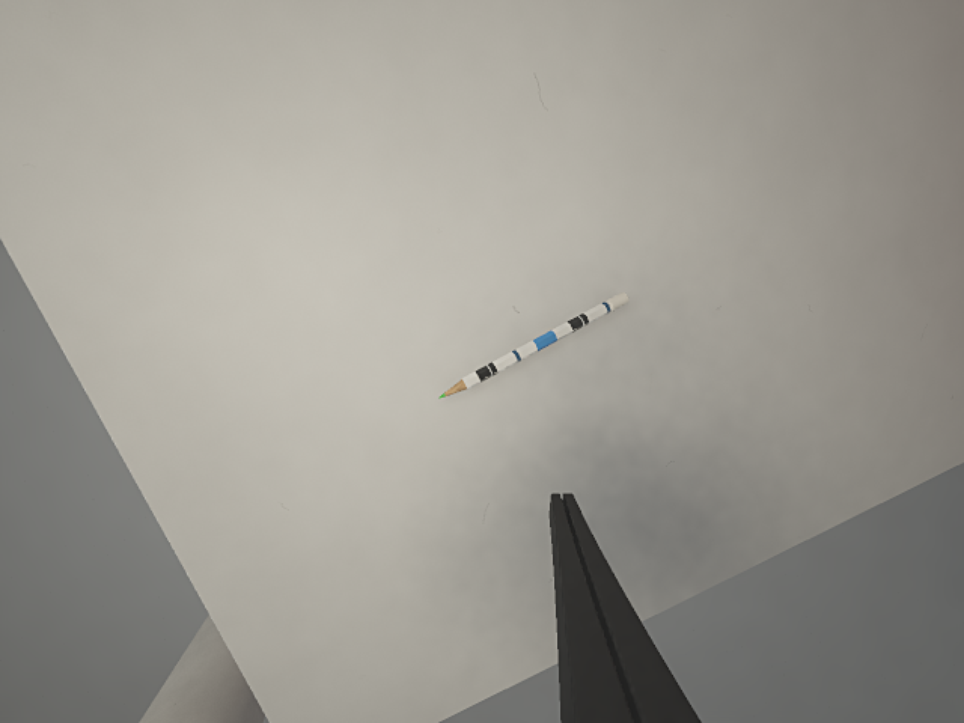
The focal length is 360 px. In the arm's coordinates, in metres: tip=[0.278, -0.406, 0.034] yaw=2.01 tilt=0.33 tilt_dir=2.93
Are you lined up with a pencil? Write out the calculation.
Pencil: at (538, 344)
Spot straight below the gripper: (483, 404)
Error right in the image ~ 0.031 m
Error up in the image ~ 0.036 m
Image right, in the arm's axes = (cos(yaw), sin(yaw)) = (cos(2.01), sin(2.01)) = (-0.425, 0.905)
Image up, in the arm's axes = (-sin(yaw), cos(yaw)) = (-0.905, -0.425)
Move = error right * image right + error up * image up = 0.031 * (-0.425, 0.905) + 0.036 * (-0.905, -0.425) = (-0.046, 0.013) m
Target = tip + move = (0.278, -0.406) + (-0.046, 0.013) = (0.232, -0.393) m
Distance to move = sqrt((-0.046)**2 + 0.013**2) = 0.048 m
Lined up (within 0.02 m)? 0.048 >= 0.02, so no
